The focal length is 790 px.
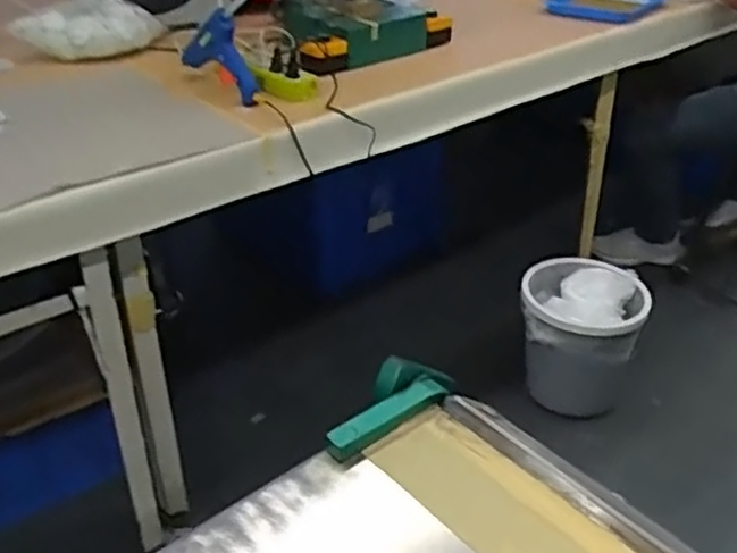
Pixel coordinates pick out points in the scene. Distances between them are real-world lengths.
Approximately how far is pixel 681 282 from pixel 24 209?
6.395ft

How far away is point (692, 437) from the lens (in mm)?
1763

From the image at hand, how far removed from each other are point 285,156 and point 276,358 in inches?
27.03

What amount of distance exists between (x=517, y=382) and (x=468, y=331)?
176 millimetres

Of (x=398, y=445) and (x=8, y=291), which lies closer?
(x=398, y=445)

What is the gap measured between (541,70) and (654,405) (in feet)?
2.501

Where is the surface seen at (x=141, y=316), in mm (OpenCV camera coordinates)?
(-371, 65, 1300)

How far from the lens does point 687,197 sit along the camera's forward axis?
7.260 ft

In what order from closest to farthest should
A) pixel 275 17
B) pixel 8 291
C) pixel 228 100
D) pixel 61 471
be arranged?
pixel 8 291, pixel 228 100, pixel 61 471, pixel 275 17

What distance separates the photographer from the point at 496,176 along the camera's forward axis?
2301 mm

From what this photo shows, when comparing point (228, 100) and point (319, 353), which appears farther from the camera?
point (319, 353)

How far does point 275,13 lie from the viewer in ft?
5.692

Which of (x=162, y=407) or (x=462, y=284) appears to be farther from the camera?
(x=462, y=284)

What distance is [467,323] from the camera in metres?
2.006

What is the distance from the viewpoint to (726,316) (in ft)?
6.601

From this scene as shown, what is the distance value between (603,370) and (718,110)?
2.915ft

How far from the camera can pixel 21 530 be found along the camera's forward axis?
1.572m

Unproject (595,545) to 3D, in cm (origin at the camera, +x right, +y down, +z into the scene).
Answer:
(11.2, 13.2, 38.9)

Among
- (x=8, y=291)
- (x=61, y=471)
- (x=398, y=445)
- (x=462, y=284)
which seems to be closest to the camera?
(x=398, y=445)

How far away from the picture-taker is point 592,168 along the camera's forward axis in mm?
2003

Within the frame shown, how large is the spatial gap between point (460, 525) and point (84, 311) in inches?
35.90

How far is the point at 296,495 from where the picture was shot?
1.439 feet

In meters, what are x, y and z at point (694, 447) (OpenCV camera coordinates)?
(0.732, 0.385, 1.770)
